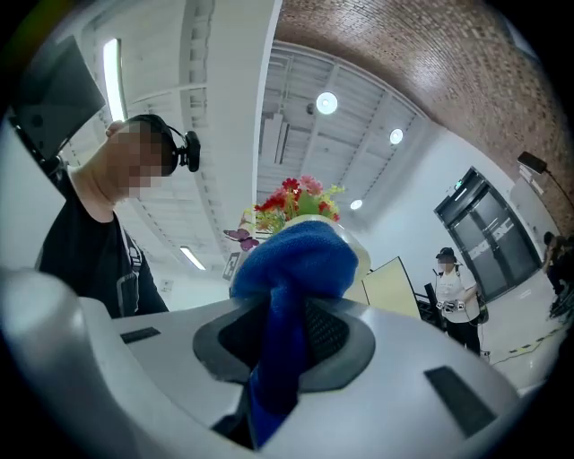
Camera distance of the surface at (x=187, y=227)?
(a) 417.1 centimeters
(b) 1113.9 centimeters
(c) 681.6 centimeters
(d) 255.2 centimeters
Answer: d
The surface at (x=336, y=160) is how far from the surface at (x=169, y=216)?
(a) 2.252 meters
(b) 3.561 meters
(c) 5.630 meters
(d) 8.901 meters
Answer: c
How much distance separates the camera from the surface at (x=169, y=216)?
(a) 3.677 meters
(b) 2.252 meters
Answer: b
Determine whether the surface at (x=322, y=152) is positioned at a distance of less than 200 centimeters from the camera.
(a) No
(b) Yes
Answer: a
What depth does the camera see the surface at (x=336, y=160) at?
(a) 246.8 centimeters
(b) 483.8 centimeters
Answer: b
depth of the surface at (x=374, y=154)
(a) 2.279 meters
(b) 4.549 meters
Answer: b
